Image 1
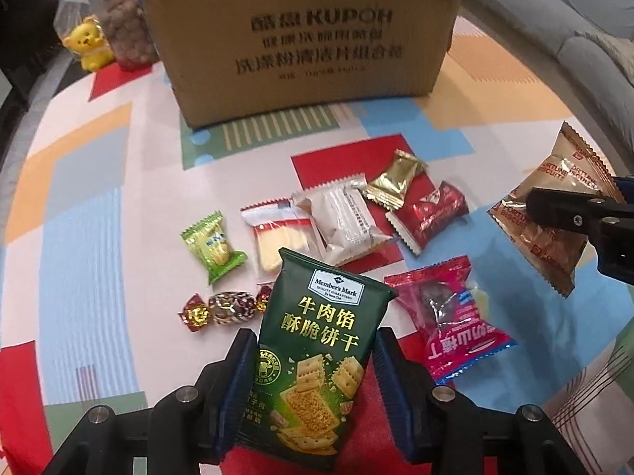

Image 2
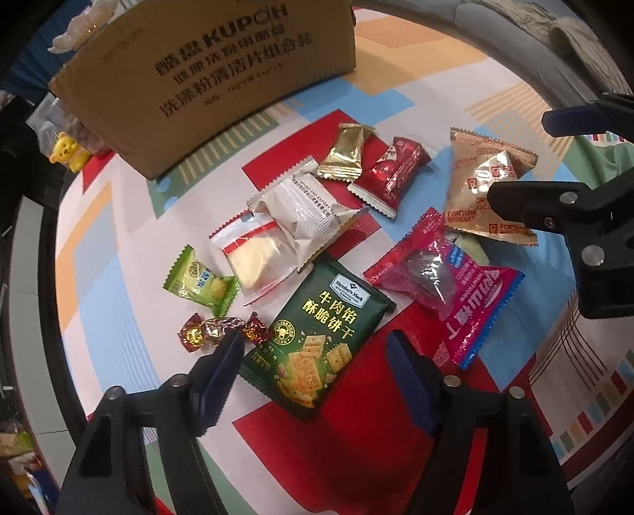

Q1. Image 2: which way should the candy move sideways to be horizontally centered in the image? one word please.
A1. Left.

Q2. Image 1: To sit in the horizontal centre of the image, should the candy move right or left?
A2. Right.

